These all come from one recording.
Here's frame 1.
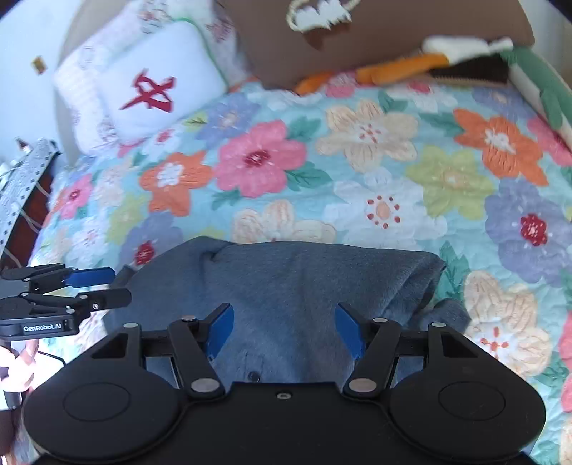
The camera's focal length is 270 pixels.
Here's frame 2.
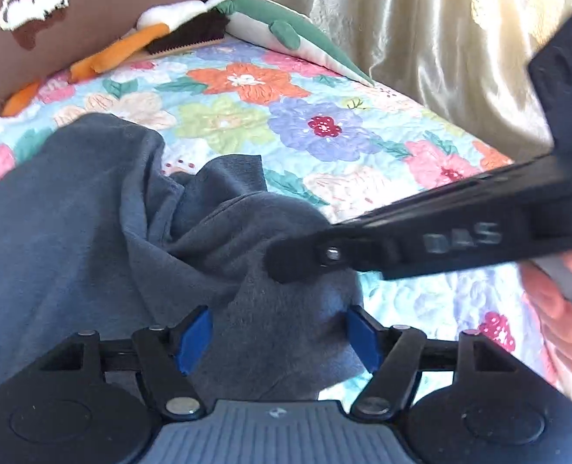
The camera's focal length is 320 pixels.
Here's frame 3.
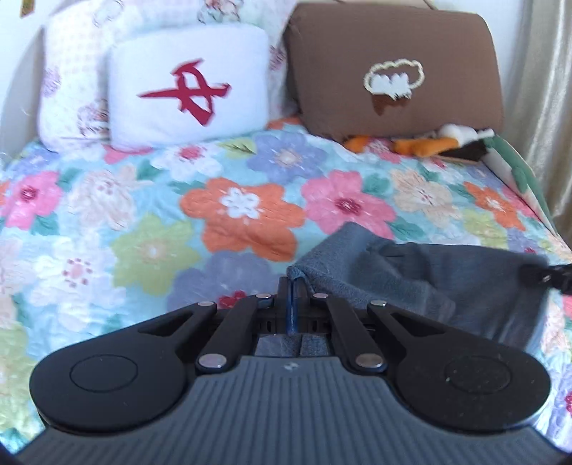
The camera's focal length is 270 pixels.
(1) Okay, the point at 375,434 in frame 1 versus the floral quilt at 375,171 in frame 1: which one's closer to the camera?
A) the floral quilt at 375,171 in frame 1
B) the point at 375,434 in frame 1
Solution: B
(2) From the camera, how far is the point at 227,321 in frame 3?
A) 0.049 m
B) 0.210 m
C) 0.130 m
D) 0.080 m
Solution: D
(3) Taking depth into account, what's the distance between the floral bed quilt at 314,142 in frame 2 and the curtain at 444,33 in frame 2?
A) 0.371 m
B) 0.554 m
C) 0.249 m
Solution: B
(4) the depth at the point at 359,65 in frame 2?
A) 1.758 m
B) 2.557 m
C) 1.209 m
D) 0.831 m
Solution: D
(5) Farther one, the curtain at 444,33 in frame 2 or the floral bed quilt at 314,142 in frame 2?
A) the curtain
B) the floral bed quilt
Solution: A
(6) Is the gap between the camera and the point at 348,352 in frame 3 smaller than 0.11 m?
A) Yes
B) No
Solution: A
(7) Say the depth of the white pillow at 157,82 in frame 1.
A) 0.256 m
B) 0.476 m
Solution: B
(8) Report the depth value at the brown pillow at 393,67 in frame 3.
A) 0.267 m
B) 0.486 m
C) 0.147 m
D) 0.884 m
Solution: B
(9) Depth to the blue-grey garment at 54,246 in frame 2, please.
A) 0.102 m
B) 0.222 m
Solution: B
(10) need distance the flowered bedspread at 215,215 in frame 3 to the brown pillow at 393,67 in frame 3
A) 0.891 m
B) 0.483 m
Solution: B
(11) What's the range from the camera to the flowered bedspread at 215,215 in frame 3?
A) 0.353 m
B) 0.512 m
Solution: A
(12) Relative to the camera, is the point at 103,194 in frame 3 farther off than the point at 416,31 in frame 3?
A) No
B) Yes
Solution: A
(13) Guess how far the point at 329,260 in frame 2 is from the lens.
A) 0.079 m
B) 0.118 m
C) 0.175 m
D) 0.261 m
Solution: B
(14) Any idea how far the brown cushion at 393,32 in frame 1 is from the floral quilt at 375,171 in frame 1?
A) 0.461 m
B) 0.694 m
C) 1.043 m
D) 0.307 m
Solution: D
